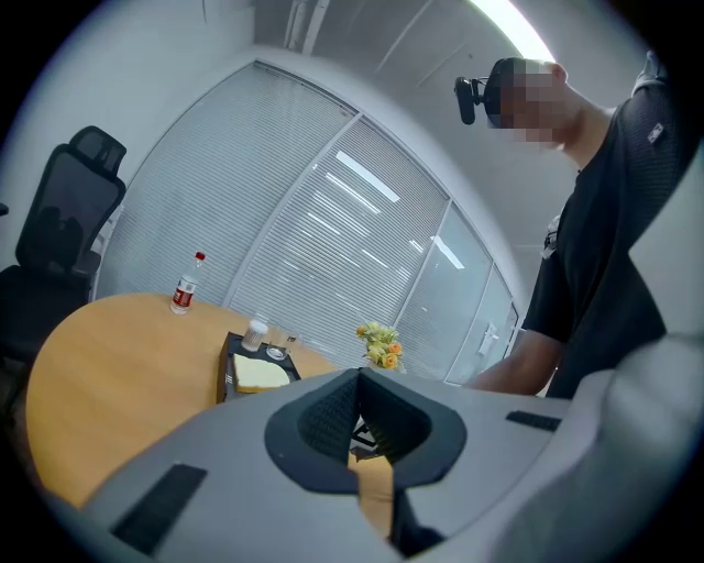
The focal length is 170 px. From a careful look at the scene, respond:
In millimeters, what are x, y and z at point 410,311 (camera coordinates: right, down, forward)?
(466, 244, 1317)

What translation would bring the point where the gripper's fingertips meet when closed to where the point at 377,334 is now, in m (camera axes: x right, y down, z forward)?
(0.064, 0.109, 0.385)

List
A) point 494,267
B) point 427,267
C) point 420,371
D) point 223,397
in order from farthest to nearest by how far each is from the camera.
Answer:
point 494,267
point 420,371
point 427,267
point 223,397

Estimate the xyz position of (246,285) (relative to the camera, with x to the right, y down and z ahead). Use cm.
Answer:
(-62.0, 1.8, 86.4)

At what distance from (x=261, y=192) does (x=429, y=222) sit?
1287 millimetres

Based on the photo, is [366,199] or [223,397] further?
[366,199]

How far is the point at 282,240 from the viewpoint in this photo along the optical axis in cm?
91.6

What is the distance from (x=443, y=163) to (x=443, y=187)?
1.067 feet

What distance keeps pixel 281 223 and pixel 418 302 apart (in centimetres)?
118.5

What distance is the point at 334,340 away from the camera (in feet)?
3.591

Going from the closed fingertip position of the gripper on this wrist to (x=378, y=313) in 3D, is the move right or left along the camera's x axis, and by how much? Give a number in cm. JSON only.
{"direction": "right", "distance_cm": 17.4}

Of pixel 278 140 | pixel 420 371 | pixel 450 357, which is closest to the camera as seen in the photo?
pixel 278 140

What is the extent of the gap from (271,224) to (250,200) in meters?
0.201

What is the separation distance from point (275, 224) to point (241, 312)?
55.7 centimetres

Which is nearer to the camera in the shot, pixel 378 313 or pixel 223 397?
pixel 223 397

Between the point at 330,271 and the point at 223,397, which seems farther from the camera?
the point at 330,271

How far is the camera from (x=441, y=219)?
4.459 ft

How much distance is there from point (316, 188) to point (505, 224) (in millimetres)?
2623

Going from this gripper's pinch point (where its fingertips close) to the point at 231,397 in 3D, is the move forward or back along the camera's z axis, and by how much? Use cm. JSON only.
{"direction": "forward", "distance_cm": 12.5}

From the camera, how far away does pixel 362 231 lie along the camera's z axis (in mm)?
1096

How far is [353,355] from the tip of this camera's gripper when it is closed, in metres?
1.162

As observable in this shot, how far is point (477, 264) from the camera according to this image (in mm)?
1652

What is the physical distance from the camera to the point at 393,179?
45.24 inches

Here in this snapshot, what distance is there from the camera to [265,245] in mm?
884

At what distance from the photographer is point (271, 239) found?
0.892 m

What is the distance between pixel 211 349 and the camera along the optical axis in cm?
38.8

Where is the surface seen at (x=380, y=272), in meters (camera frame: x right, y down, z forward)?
(0.184, -0.072, 1.172)
